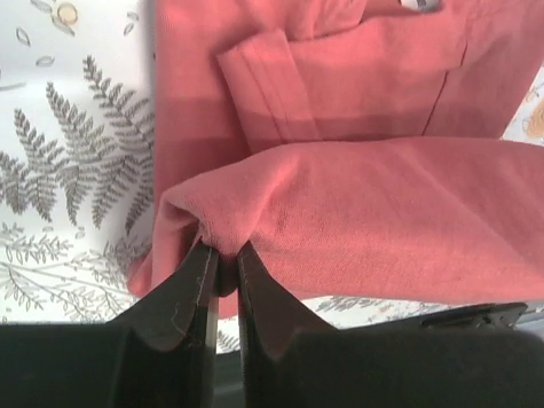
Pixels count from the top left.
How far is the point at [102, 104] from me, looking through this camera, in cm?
It's 19.4 centimetres away.

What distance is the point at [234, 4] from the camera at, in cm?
That's 18.7 centimetres.

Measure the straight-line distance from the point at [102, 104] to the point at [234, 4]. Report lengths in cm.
7.3 centimetres

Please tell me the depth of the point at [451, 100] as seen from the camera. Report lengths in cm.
Estimated at 28.5 centimetres.

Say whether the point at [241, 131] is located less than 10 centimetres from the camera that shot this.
no

